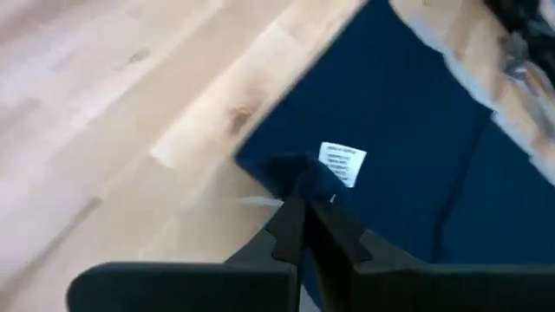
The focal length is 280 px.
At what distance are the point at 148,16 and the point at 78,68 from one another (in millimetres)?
71

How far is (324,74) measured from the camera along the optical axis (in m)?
0.297

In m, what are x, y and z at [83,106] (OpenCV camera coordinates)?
(-0.146, -0.039, 0.206)

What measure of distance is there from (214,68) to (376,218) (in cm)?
21.7

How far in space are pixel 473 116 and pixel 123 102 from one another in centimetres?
42.2

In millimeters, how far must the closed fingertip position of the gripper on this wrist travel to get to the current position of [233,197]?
137

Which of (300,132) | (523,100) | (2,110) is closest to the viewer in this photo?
(2,110)

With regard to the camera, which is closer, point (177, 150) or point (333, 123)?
point (177, 150)

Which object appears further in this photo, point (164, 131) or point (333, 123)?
point (333, 123)

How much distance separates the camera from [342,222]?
0.079 meters

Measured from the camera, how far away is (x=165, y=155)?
22.2 cm

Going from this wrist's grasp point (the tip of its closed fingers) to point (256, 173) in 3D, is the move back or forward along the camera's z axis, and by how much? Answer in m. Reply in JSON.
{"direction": "forward", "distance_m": 0.138}

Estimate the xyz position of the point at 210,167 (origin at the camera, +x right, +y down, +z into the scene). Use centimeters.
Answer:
(-5.8, 0.7, 23.4)

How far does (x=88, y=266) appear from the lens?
7.49 inches

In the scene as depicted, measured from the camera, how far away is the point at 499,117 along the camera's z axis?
1.321 ft

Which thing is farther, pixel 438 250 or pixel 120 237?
pixel 438 250

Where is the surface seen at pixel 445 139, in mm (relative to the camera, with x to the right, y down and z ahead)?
(208, -24, 351)

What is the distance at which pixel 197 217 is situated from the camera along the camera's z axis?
22.3 cm

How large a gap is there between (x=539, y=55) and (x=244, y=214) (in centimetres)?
57.8

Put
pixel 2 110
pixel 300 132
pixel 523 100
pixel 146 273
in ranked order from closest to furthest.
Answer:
pixel 146 273
pixel 2 110
pixel 300 132
pixel 523 100

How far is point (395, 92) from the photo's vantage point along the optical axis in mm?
333

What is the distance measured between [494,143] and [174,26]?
1.403 feet

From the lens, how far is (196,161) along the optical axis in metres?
0.231

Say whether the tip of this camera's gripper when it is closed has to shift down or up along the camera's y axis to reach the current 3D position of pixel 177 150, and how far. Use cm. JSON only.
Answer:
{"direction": "up", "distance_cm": 2.6}

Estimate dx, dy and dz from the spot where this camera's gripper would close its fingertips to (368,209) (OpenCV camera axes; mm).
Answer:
(81, 33, 178)

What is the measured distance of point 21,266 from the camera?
6.98 inches

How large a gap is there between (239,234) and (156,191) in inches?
2.92
